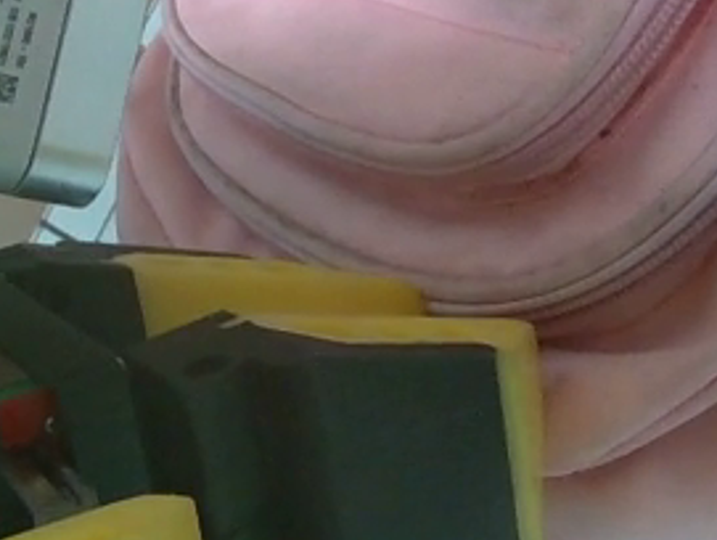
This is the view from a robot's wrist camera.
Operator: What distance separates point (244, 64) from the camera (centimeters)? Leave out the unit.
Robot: 27.5
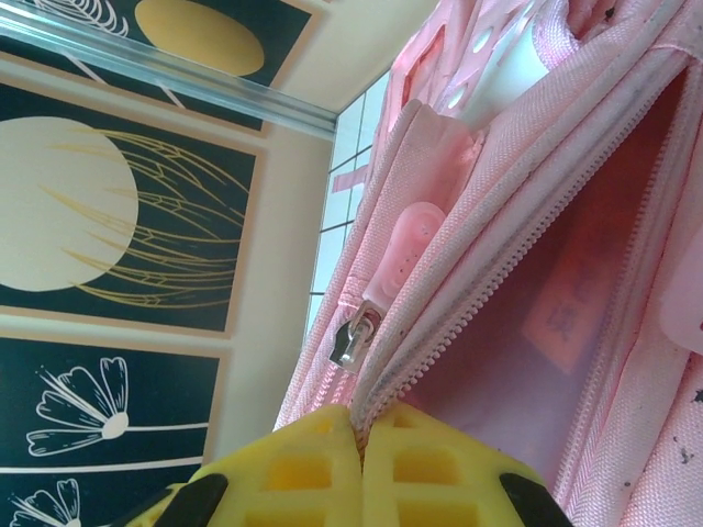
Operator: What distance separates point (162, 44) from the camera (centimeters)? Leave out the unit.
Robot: 64.2
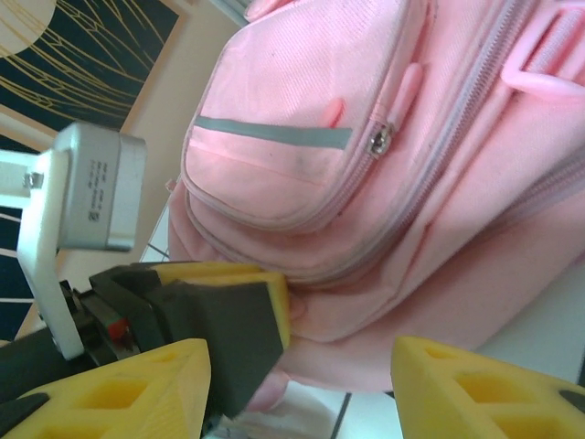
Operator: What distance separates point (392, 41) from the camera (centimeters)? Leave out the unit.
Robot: 15.8
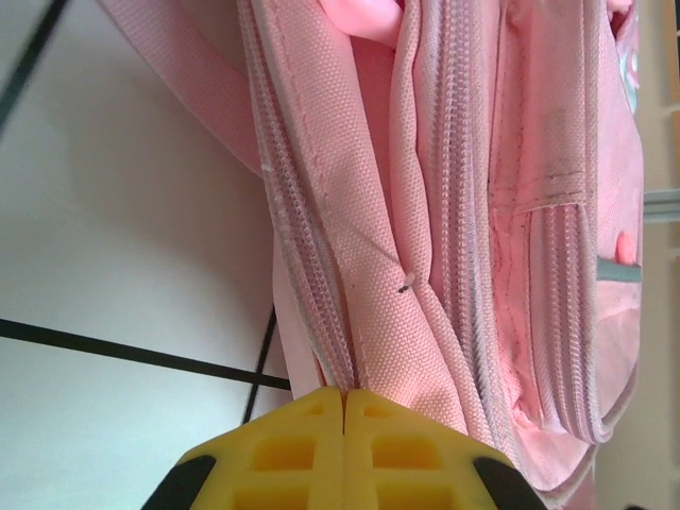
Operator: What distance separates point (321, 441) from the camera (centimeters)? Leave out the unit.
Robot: 6.9
